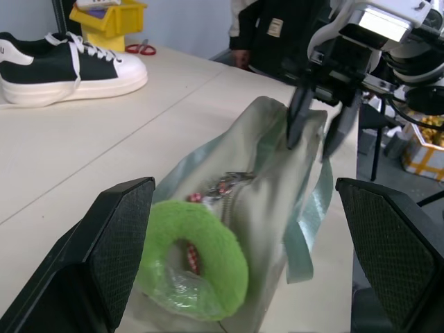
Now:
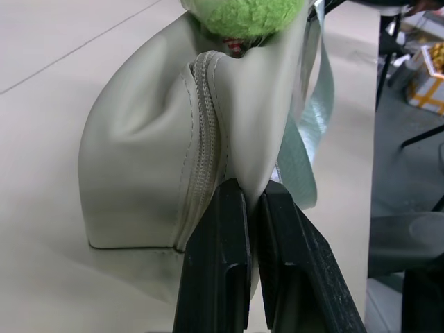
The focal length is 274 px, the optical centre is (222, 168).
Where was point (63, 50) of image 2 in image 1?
[104, 148]
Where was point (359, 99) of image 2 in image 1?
hidden
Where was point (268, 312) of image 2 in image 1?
on the gripper
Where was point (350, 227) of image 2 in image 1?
[336, 297]
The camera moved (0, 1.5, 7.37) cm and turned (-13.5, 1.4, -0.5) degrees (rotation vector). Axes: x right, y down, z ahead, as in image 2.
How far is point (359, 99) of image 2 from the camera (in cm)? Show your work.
Match in image 1: hidden, so can't triangulate
Depth by eye: about 36.5 cm
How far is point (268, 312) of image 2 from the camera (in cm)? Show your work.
Match in image 1: it moves with the camera, so can't triangulate
Depth by eye: about 7.1 cm
